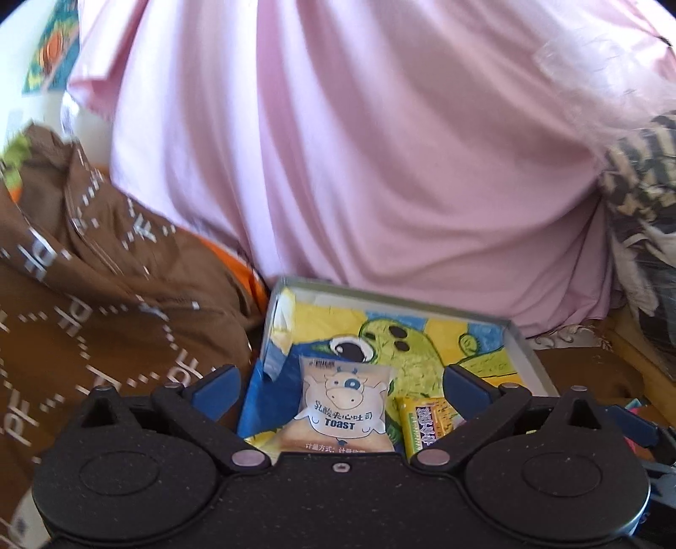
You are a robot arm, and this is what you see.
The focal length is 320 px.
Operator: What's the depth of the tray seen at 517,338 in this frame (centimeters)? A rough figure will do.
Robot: 41 cm.
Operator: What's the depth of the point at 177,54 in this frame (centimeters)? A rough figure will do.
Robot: 26 cm.
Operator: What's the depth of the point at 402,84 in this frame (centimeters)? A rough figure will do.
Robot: 33 cm.
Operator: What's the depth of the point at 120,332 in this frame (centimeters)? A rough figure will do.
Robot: 19 cm.
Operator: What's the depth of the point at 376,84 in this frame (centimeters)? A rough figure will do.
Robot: 33 cm.
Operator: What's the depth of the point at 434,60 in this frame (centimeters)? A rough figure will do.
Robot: 31 cm.
